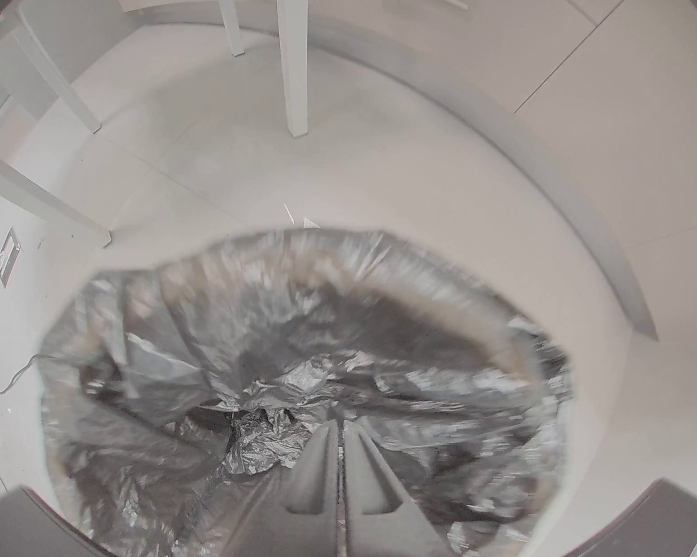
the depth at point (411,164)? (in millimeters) I'd say 384 mm.
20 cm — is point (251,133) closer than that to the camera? Nope.
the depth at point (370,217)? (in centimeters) It's roughly 34.8 cm from the lens.
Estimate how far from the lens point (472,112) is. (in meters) 0.409 m, roughly.
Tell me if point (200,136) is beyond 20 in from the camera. Nope.
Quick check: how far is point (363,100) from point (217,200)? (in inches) The distance is about 13.2 in.
